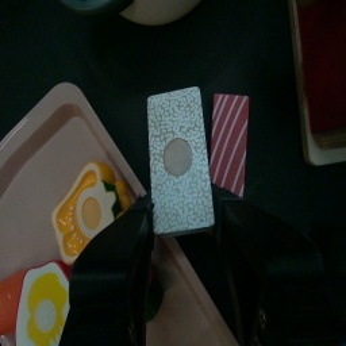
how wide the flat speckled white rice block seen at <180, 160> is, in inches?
The flat speckled white rice block seen at <180, 160>: about 1.3 in.
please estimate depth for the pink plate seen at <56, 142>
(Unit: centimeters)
Around 17.3 cm.
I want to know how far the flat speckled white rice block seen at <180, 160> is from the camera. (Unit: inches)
Close to 5.0 in.
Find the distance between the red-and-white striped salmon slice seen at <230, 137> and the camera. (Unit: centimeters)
Around 14.8 cm.
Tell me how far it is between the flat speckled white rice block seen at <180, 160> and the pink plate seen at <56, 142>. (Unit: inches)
About 4.4 in apart.
